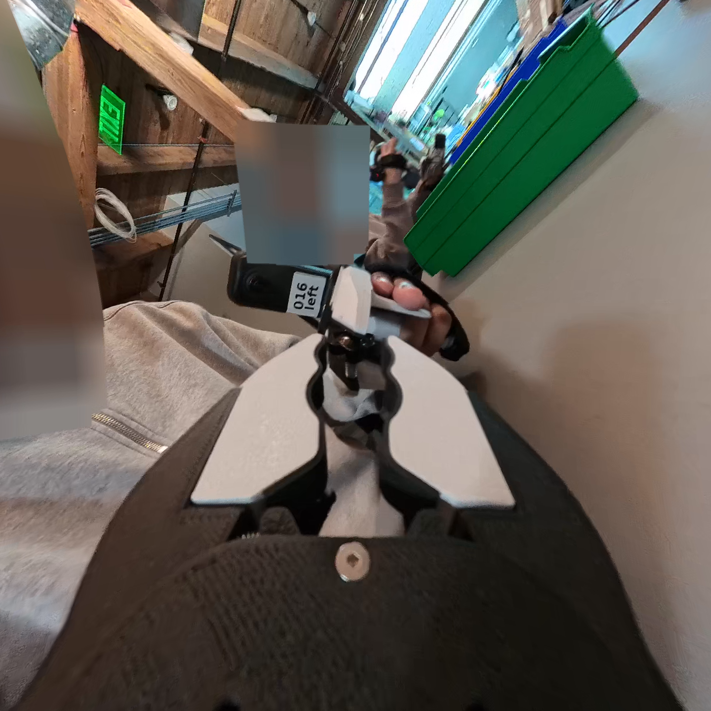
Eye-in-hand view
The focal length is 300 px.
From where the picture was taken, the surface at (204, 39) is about 269.2 cm away.
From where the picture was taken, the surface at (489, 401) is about 21.8 cm away.
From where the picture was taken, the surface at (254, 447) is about 7.5 cm away.
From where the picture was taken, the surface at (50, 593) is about 19.6 cm away.
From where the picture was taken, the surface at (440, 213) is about 41.9 cm away.
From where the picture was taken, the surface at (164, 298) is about 492.2 cm away.
